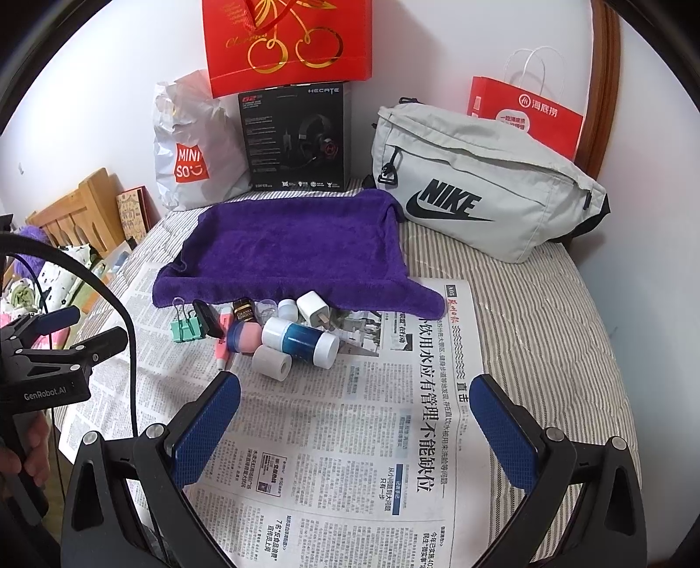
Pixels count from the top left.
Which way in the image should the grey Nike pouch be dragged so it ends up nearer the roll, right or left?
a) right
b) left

b) left

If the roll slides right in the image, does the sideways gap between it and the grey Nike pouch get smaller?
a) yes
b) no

a) yes

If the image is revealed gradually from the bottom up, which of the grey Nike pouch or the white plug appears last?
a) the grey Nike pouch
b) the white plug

a) the grey Nike pouch

